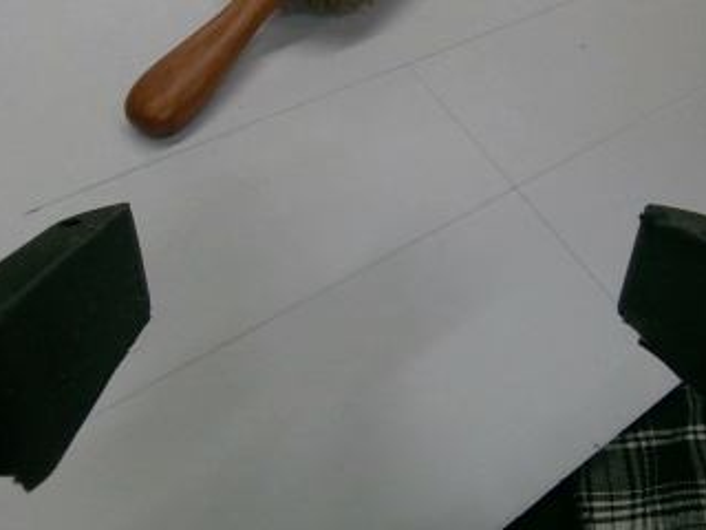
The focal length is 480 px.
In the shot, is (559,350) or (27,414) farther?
(559,350)

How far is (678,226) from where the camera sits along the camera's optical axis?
79 mm

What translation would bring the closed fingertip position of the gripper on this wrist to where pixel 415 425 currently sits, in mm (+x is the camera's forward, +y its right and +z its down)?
(70, 19, 64)

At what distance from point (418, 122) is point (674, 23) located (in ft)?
0.64

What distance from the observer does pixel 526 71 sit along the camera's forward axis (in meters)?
0.27

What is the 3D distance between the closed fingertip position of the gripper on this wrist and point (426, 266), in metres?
0.10

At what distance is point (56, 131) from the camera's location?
22.0cm

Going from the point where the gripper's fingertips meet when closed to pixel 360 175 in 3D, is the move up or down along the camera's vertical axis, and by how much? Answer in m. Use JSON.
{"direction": "up", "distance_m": 0.037}

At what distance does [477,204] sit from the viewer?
0.738ft

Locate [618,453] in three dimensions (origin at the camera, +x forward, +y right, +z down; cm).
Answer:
(18.0, 10.1, 7.2)

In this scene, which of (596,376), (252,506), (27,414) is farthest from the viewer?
(596,376)

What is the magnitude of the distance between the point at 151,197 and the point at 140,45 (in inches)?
3.80

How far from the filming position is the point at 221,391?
17.6cm

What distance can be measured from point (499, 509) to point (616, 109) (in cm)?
21.6

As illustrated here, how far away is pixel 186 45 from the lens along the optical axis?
0.738 feet

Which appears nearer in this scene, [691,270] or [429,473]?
[691,270]

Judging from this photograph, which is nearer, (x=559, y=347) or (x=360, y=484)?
(x=360, y=484)

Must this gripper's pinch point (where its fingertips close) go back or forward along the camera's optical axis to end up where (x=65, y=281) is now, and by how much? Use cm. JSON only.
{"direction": "back", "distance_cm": 4.0}

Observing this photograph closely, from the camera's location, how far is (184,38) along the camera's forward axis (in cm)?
25.3

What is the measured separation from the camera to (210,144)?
0.738 ft

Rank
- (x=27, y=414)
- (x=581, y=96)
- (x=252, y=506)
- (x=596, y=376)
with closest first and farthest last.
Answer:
1. (x=27, y=414)
2. (x=252, y=506)
3. (x=596, y=376)
4. (x=581, y=96)

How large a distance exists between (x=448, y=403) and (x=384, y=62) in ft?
0.59

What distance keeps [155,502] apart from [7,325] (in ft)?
0.41

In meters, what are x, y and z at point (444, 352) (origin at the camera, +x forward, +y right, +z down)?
(0.192, 0.037, 0.035)

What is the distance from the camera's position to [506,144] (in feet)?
0.80

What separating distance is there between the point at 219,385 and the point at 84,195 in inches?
4.10

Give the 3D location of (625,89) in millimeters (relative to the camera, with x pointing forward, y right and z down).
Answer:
(268, 154, -99)
